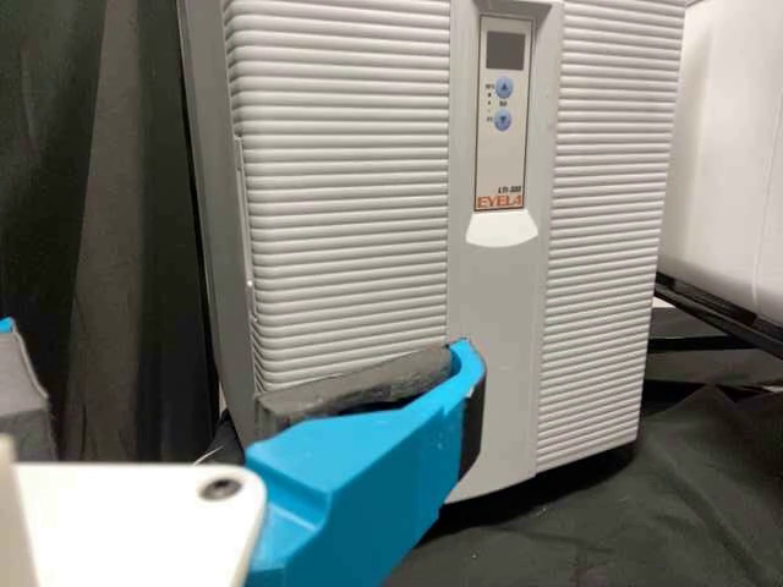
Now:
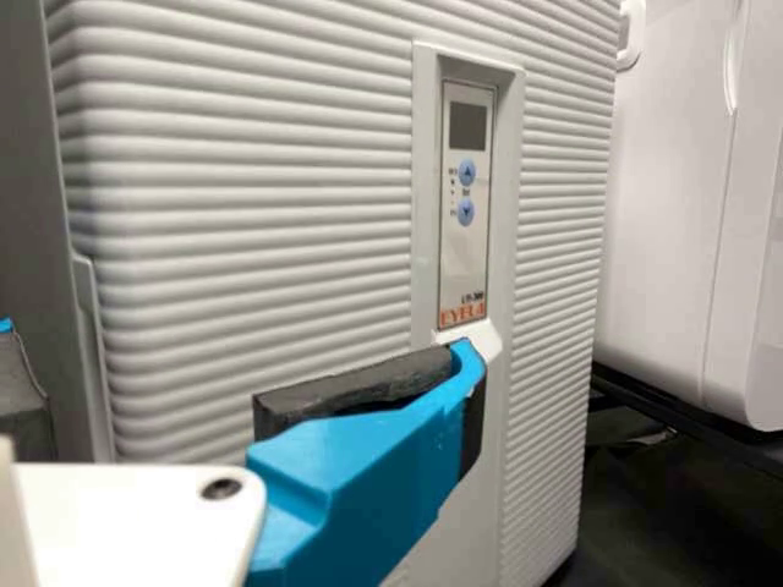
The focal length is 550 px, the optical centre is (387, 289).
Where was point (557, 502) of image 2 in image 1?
[607, 387]
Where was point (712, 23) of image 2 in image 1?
out of view
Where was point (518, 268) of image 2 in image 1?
[557, 170]
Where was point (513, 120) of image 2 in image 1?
[551, 44]
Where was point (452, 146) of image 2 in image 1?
[488, 66]
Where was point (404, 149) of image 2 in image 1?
[442, 70]
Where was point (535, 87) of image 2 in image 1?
[576, 15]
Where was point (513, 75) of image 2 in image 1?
[550, 6]
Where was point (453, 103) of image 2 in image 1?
[490, 32]
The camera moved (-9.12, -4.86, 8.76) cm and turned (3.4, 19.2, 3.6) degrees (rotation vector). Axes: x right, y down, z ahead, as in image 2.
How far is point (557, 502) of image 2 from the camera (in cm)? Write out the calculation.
Match in image 1: (607, 387)
Lens distortion: small
Corrected for the turn = (607, 387) rotated by (-3.4, -19.2, -3.6) degrees = (420, 405)
Parallax in x = 420 − 557 = -137 px
Pixels from centre = 420 − 387 = 33 px
Depth = (focal length × move right − pixels from centre × move ahead) / parallax = (550 × (-9.12) − 33 × 8.76) / (-137) = (-5016 − 289.08) / (-137) = -5305.08 / (-137) = 38.7 cm
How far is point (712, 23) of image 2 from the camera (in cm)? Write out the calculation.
Match in image 1: out of view, so can't triangulate
Estimated depth ≈ 34.1 cm
